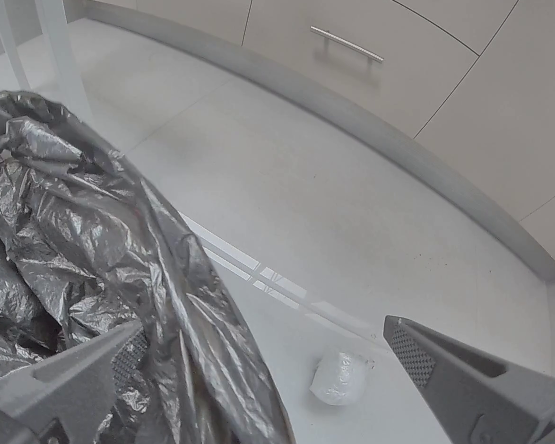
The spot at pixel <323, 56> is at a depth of 441 millimetres.
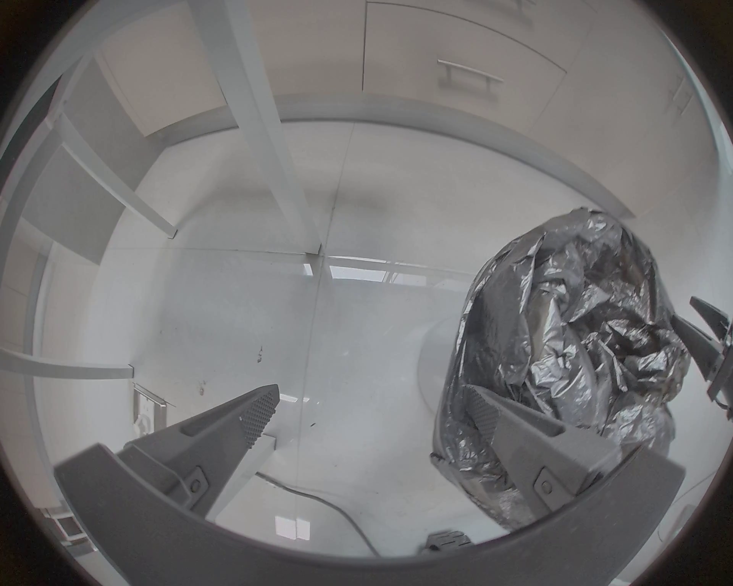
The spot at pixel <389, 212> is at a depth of 375 millimetres.
